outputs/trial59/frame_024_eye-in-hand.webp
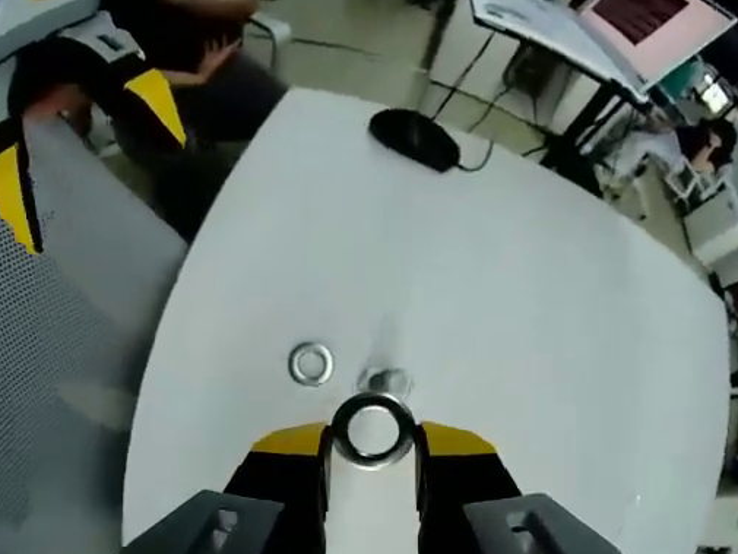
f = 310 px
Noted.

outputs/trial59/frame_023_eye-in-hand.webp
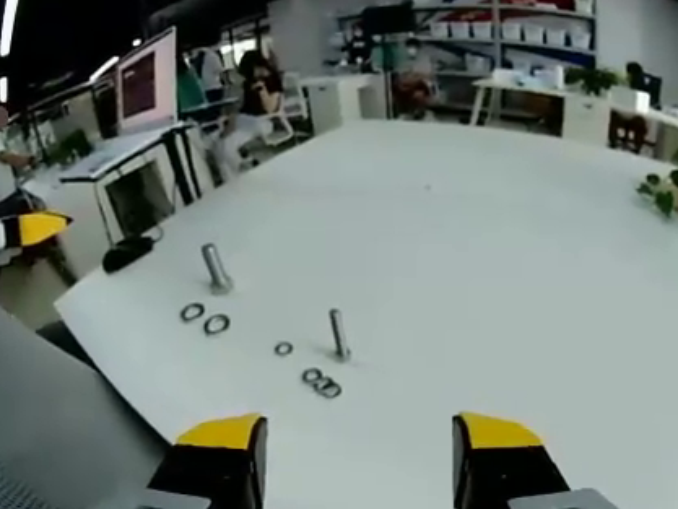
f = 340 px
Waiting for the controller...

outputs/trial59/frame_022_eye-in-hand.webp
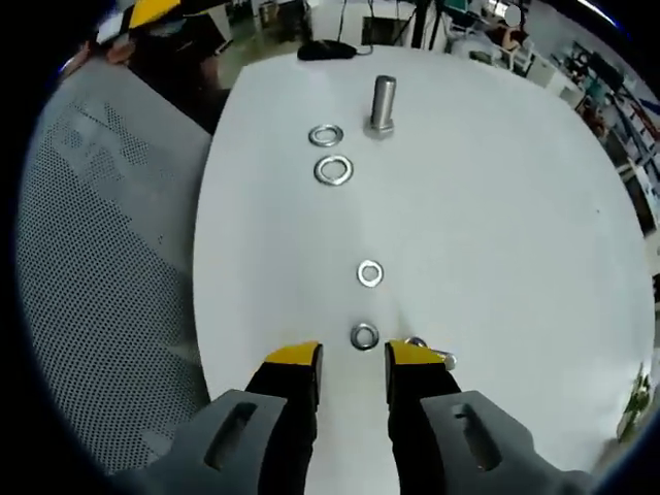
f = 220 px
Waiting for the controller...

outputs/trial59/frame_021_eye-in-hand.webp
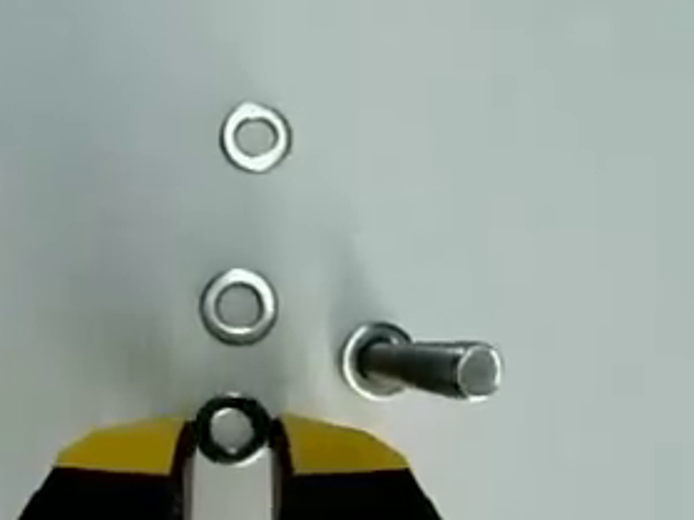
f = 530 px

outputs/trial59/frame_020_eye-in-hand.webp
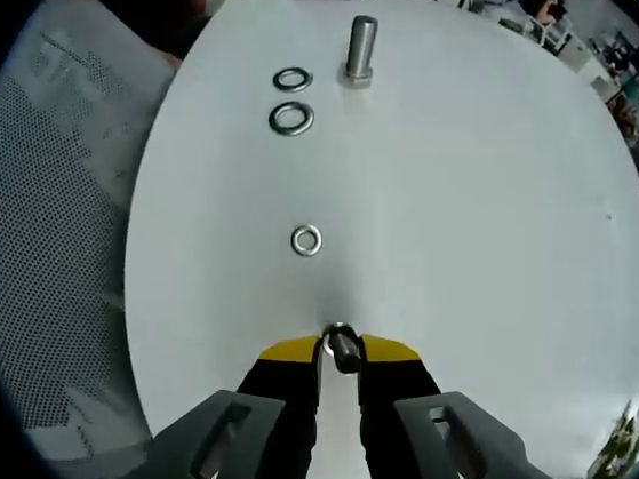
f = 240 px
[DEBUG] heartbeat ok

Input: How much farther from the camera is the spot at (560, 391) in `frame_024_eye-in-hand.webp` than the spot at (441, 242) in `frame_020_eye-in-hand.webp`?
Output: 11.4 cm
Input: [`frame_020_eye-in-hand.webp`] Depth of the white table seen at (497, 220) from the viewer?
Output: 15.4 cm
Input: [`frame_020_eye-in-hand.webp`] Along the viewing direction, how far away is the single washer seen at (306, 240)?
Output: 14.9 cm
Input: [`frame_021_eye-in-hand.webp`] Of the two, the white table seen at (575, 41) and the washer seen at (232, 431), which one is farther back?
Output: the white table
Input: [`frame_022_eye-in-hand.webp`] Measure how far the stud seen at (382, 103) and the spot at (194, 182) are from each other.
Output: 21.9 cm
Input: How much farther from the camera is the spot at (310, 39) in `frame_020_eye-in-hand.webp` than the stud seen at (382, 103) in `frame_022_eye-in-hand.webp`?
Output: 3.5 cm
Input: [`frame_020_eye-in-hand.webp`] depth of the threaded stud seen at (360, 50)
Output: 14.5 cm
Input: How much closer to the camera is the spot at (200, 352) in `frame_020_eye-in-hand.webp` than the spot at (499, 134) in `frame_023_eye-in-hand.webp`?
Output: 83.8 cm
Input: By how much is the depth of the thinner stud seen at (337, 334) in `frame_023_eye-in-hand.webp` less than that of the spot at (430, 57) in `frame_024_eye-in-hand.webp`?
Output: 158.7 cm
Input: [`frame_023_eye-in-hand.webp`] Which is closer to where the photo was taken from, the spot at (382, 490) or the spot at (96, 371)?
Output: the spot at (382, 490)
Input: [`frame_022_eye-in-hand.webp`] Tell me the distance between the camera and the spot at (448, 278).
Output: 15.2 cm
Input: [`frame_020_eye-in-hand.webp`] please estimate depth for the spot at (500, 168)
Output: 16.5 cm
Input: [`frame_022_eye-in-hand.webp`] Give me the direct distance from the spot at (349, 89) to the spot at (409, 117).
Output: 9.9 cm
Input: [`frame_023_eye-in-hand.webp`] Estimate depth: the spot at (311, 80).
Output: 365.6 cm
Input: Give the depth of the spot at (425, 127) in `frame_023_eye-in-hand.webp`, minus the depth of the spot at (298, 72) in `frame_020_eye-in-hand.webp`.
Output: 89.6 cm
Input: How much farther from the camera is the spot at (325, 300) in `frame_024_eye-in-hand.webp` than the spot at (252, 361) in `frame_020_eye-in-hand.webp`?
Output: 12.9 cm
